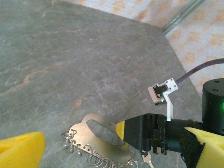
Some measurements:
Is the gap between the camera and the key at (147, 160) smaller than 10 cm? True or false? False
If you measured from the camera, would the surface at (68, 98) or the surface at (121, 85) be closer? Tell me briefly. The nearer one is the surface at (68, 98).
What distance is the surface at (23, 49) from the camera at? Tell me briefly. Its depth is about 29.5 cm.
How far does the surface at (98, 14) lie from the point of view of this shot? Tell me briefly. The camera is 49.9 cm from the surface at (98, 14).
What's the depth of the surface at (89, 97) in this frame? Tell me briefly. 32.3 cm, roughly.
